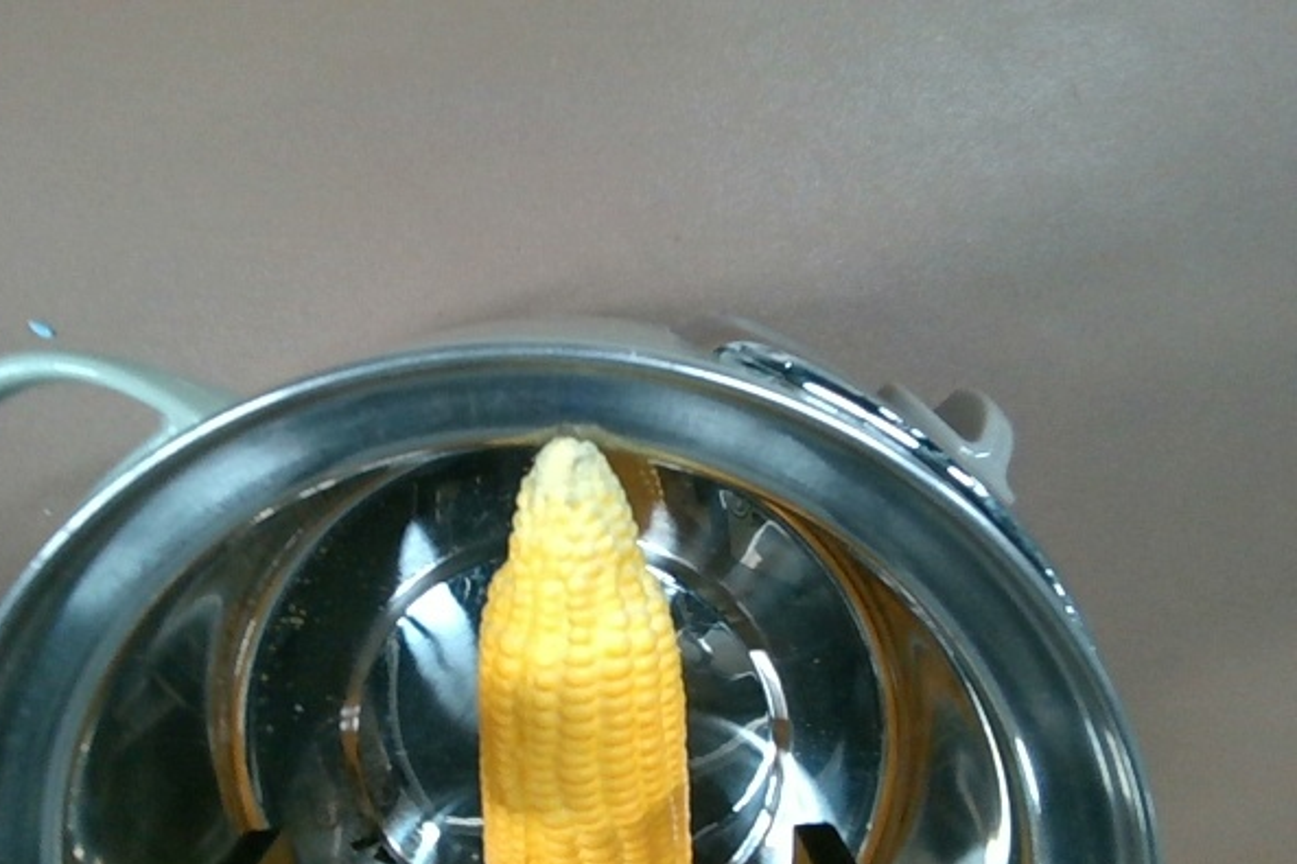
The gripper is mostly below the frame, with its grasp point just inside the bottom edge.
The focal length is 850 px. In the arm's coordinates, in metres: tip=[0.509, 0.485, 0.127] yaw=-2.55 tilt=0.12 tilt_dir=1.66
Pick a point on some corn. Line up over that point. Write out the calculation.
Corn: at (585, 819)
Going straight down, the gripper lands at: (553, 803)
Error right in the image: about 0.006 m
Error up in the image: about -0.004 m
Image right, in the arm's axes = (cos(yaw), sin(yaw)) = (cos(-2.55), sin(-2.55)) = (-0.830, -0.558)
Image up, in the arm's axes = (-sin(yaw), cos(yaw)) = (0.558, -0.830)
Move = error right * image right + error up * image up = 0.006 * (-0.830, -0.558) + (-0.004) * (0.558, -0.830) = (-0.007, 0.000) m
New position = tip + move = (0.509, 0.485) + (-0.007, 0.000) = (0.502, 0.485) m
Length of the move = sqrt((-0.007)^2 + 0.000^2) = 0.007 m
Lined up before moving (within 0.02 m)? 0.007 < 0.02, so yes
